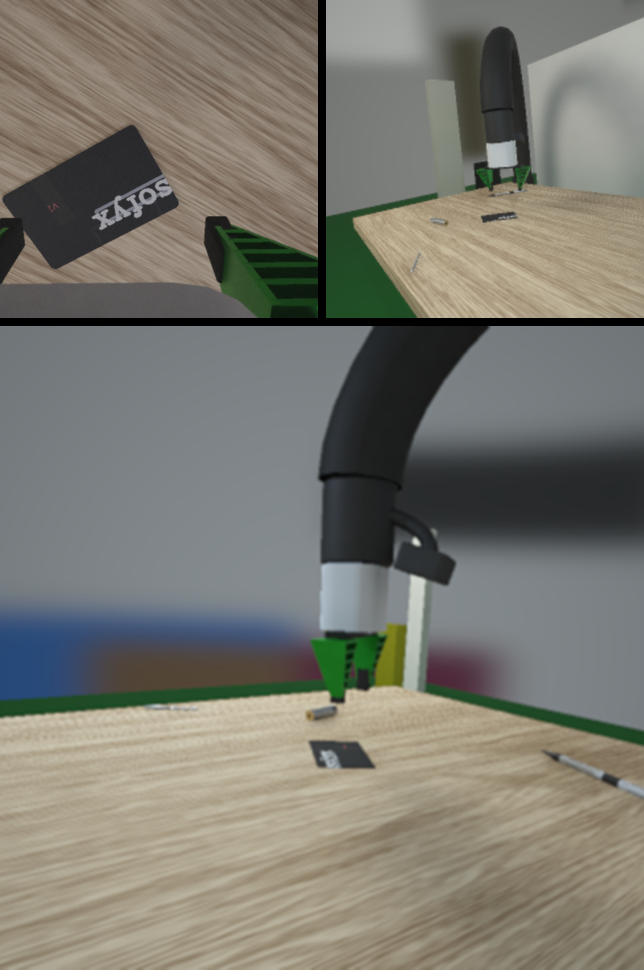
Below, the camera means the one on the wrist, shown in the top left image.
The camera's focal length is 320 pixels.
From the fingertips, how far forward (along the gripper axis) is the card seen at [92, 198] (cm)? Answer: 6.1
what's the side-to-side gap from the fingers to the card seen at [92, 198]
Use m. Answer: 0.018 to the left
